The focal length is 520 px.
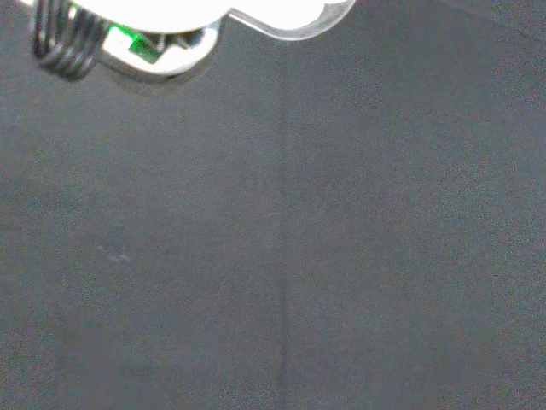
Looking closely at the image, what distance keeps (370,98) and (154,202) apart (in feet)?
0.717

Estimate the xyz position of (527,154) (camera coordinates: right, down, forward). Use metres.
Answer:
(0.233, -0.048, 0.486)

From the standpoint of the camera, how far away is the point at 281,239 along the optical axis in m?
0.347

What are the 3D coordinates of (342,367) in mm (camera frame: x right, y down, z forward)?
(41, 98, 317)

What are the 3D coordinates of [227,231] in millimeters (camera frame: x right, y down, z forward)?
(-31, 17, 335)

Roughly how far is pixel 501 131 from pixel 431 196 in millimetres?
130

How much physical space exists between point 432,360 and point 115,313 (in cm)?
20.2

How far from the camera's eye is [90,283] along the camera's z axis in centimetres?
28.9

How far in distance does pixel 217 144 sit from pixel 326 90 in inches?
4.72

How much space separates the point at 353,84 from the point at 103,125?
0.711 feet

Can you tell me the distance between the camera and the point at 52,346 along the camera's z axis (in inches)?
10.52

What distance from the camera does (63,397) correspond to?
0.258 metres

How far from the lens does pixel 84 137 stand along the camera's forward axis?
0.333 metres

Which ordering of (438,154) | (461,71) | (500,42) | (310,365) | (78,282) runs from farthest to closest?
(500,42)
(461,71)
(438,154)
(310,365)
(78,282)

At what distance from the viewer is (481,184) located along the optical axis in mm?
443

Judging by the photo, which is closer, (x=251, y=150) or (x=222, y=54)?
(x=251, y=150)

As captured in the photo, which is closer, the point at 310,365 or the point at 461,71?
the point at 310,365

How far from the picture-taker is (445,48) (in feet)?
1.727

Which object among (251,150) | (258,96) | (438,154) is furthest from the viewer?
(438,154)

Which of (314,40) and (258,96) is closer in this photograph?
(258,96)

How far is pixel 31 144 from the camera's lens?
318 millimetres

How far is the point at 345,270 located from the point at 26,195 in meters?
0.202

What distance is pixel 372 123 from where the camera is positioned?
434 mm
